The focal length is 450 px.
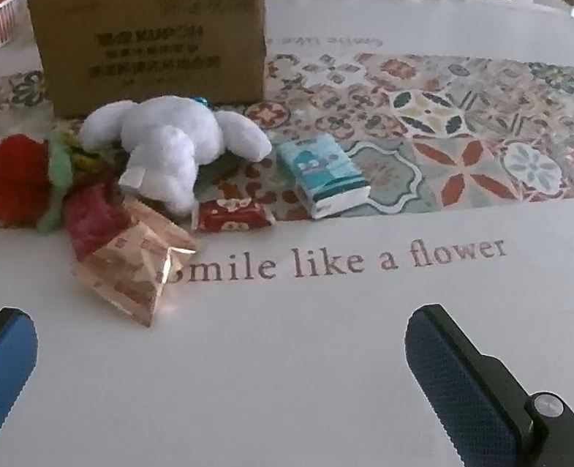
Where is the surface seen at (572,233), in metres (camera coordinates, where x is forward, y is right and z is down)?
(0.363, 0.269, 0.008)

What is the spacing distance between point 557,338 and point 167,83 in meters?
0.42

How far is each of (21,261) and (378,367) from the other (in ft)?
0.90

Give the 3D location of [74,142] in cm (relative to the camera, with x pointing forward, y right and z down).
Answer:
(34.5, -17.8, -7.5)

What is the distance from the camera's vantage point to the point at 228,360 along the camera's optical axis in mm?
277

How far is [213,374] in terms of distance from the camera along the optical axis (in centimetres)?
27.0

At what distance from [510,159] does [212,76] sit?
32.2 centimetres

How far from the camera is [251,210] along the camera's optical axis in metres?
0.34

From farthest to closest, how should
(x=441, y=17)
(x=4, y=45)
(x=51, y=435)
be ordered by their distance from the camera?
(x=441, y=17), (x=4, y=45), (x=51, y=435)

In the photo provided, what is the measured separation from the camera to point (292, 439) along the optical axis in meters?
0.25

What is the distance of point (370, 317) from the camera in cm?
30.4

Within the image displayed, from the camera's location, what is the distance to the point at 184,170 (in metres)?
0.32

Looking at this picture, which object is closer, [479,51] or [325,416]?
[325,416]

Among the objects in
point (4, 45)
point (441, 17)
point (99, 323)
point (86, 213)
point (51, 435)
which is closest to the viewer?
point (51, 435)

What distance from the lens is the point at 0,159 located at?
0.30 metres

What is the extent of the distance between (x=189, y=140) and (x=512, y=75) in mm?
492

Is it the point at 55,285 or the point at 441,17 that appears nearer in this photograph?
the point at 55,285

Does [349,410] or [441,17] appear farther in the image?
[441,17]

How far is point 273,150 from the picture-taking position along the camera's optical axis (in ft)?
1.37

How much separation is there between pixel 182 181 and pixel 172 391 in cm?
14.8

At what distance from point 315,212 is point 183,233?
0.338 ft

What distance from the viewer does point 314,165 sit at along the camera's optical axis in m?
0.36

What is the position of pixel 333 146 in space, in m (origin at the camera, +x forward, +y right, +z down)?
(0.381, 0.041, -0.073)
